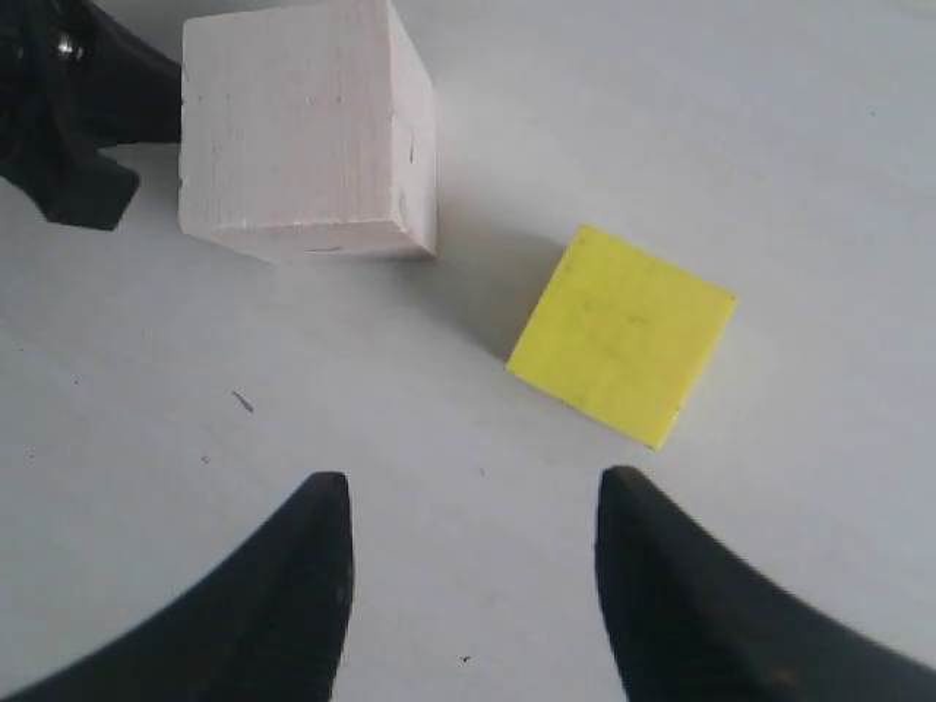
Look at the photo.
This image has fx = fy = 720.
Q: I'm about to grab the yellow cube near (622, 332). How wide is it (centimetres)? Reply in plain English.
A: The yellow cube near (622, 332): about 5.9 cm.
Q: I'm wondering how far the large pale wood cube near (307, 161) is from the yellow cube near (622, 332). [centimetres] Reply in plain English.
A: Estimated: 12.6 cm.
